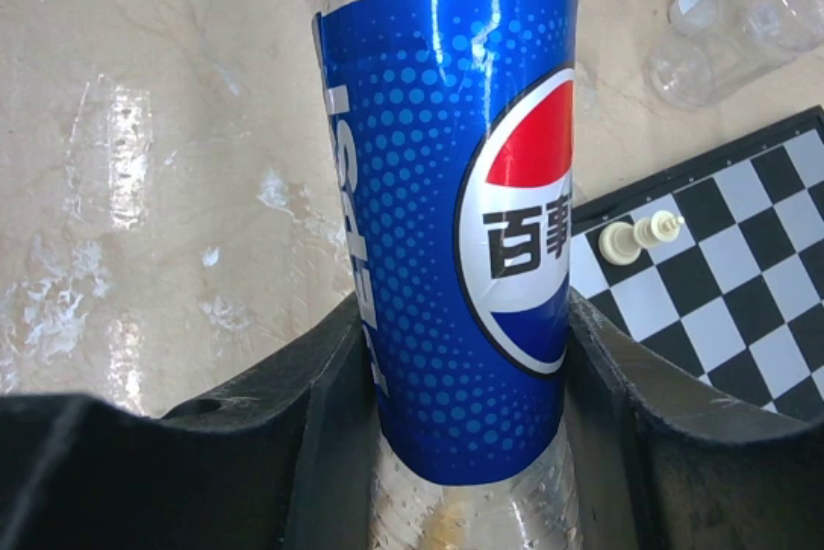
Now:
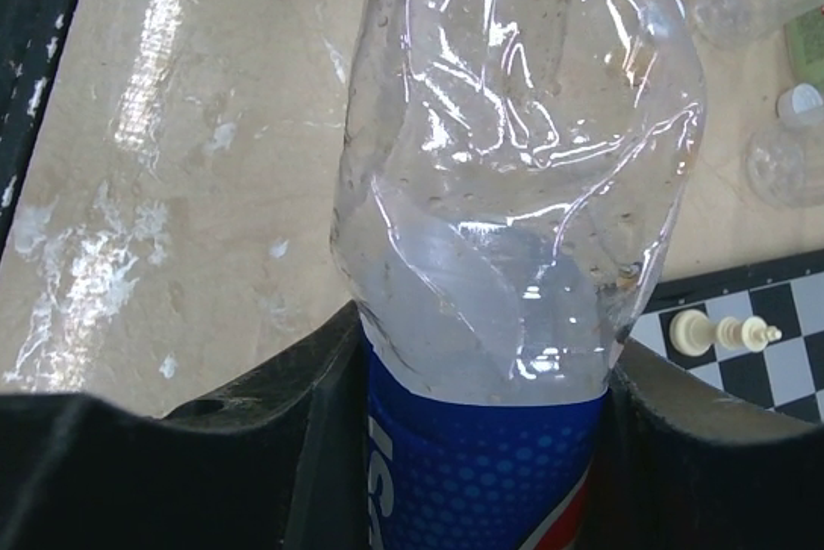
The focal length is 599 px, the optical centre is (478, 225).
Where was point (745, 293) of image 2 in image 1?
[669, 196]
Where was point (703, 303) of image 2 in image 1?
[628, 215]
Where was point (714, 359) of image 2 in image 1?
[650, 264]
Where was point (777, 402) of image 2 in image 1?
[724, 289]
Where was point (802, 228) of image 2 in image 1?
[720, 124]
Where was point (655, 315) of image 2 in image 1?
[582, 236]
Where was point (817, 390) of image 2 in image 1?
[762, 270]
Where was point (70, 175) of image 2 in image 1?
[4, 236]
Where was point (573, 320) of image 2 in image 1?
moved
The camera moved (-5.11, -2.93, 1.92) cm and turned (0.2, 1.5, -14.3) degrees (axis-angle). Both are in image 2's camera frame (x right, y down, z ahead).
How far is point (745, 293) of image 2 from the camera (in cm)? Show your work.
In image 1: (669, 196)
Lens distortion: small
Without the rotation = (669, 196) rotated by (-0.2, -1.5, 14.3) degrees = (653, 244)
Parallax in x = 653 - 745 = -92 px
Pixels from centre = 653 - 478 = 175 px
Depth = (focal length × move right - pixels from centre × move ahead) / parallax = (599 × (-5.11) - 175 × 1.92) / (-92) = (-3060.89 - 336) / (-92) = -3396.89 / (-92) = 36.9 cm
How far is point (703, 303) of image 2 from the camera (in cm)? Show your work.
In image 1: (628, 215)
Lens distortion: small
Without the rotation = (628, 215) rotated by (-0.2, -1.5, 14.3) degrees = (609, 252)
Parallax in x = 609 - 703 = -94 px
Pixels from centre = 609 - 478 = 131 px
Depth = (focal length × move right - pixels from centre × move ahead) / parallax = (599 × (-5.11) - 131 × 1.92) / (-94) = (-3060.89 - 251.52) / (-94) = -3312.41 / (-94) = 35.2 cm
